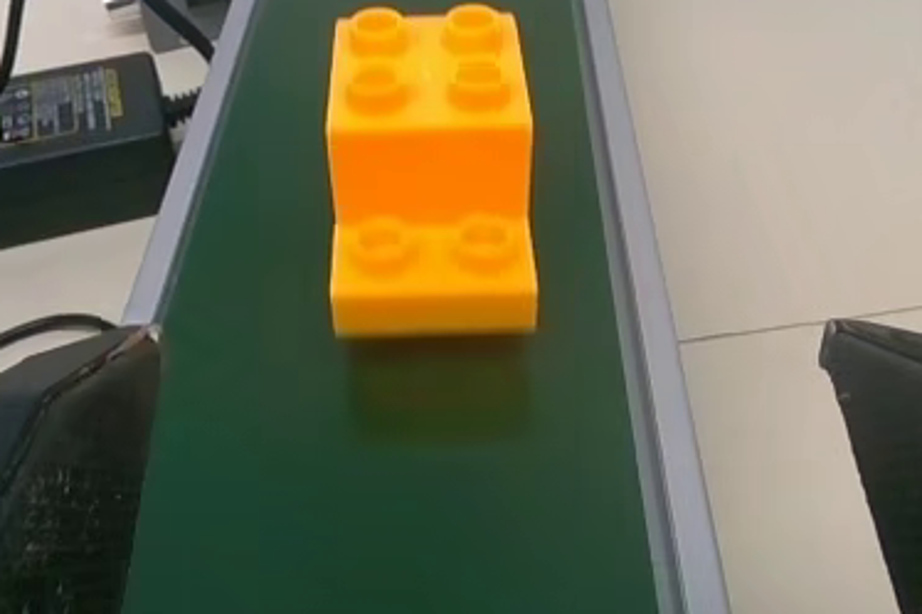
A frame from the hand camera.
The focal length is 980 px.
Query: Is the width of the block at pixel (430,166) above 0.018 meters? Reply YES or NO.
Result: YES
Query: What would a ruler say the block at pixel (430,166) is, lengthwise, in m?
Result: Around 0.054 meters long.
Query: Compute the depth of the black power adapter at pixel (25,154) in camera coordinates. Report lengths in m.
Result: 0.294 meters.
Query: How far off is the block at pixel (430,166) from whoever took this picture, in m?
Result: The block at pixel (430,166) sits about 0.152 meters away.
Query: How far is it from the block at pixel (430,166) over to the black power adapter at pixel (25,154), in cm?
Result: That's roughly 18.8 centimeters.
